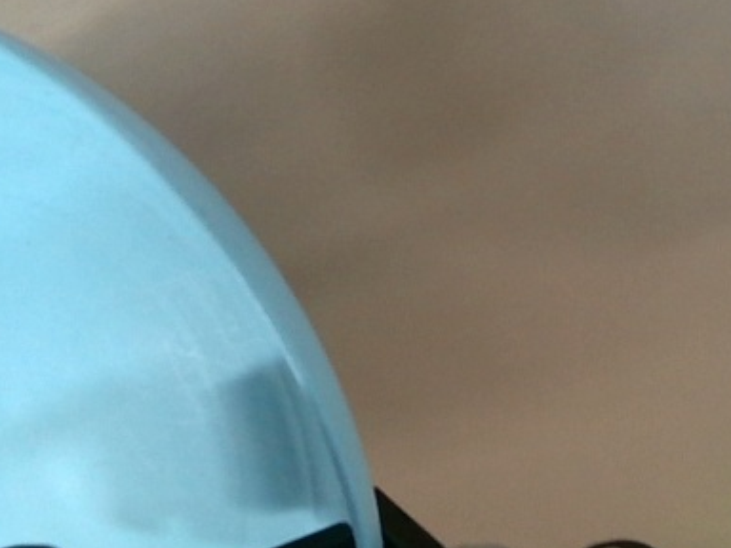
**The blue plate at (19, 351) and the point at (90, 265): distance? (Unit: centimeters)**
Roughly 3 centimeters

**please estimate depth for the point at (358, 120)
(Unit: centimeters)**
Roughly 36 centimeters

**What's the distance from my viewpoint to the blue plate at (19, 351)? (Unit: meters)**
Roughly 0.17 meters

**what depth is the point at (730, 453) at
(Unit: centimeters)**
Roughly 43 centimeters

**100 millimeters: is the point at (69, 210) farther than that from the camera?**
Yep

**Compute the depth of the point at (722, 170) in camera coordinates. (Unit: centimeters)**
Roughly 34 centimeters

